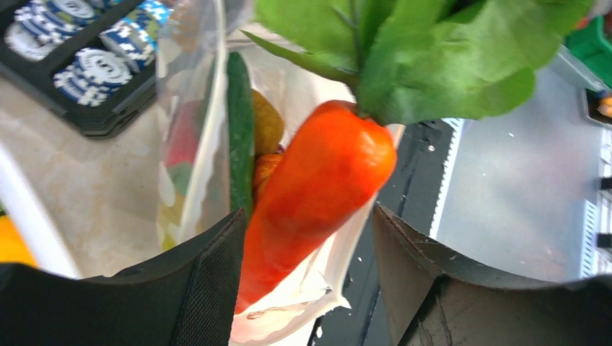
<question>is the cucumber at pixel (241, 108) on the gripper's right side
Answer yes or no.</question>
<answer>no</answer>
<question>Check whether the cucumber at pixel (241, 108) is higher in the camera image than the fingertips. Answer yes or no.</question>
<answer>yes</answer>
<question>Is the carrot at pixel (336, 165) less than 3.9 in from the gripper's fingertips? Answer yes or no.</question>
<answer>yes</answer>
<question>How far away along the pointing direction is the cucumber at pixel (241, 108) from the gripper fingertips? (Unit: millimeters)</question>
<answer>107 mm</answer>
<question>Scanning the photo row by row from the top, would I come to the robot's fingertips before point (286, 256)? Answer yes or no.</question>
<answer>yes</answer>
